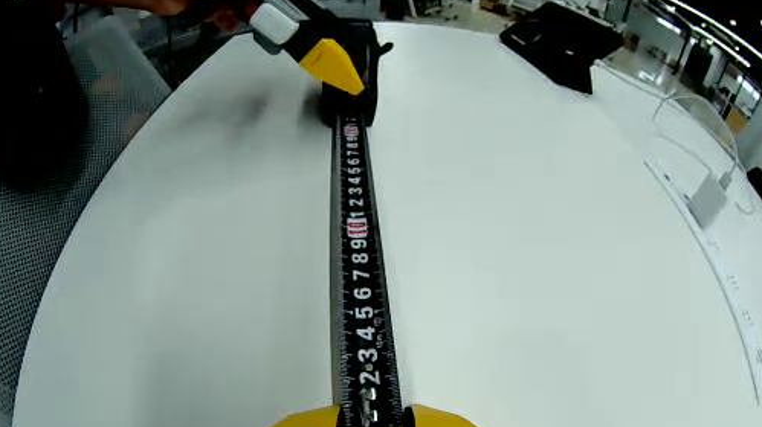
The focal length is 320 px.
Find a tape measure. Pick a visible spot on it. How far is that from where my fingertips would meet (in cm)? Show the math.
Where the fingertips would meet: pixel (386, 395), depth ≈ 12.5 cm
Tape measure: pixel (370, 401), depth ≈ 10.9 cm
Ahead = object depth − fingertip depth = 10.9 − 12.5 = -1.6 cm
Right of the fingertips ≈ -0.6 cm
Down from the fingertips ≈ -0.5 cm
Total distance = √(ahead² + right² + down²) = √((-1.6)² + (-0.6)² + (-0.5)²) = 1.8 cm
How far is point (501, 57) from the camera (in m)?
0.430
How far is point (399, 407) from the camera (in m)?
0.109
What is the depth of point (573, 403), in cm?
12.6
